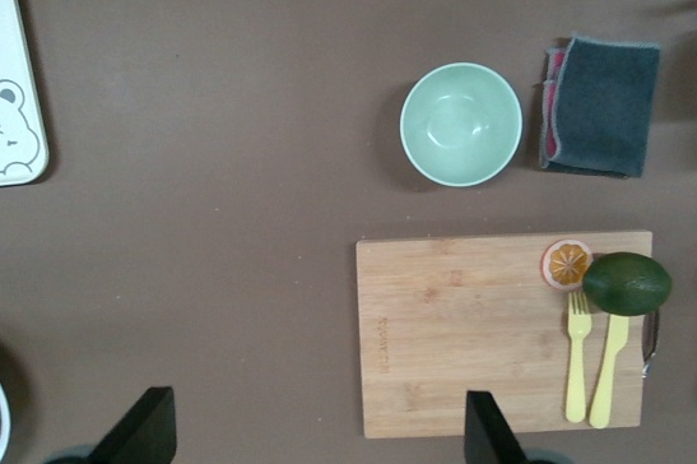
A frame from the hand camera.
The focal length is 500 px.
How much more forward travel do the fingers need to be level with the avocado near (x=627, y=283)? It's 32.4 centimeters.
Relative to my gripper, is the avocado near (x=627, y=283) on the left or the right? The avocado near (x=627, y=283)? right.
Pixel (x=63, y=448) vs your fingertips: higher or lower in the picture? In the picture, pixel (x=63, y=448) appears lower than the fingertips.
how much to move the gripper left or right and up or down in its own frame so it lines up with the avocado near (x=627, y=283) Go 28.6 centimeters to the right and 4.0 centimeters down.
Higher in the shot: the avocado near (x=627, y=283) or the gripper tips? The avocado near (x=627, y=283) is higher in the shot.
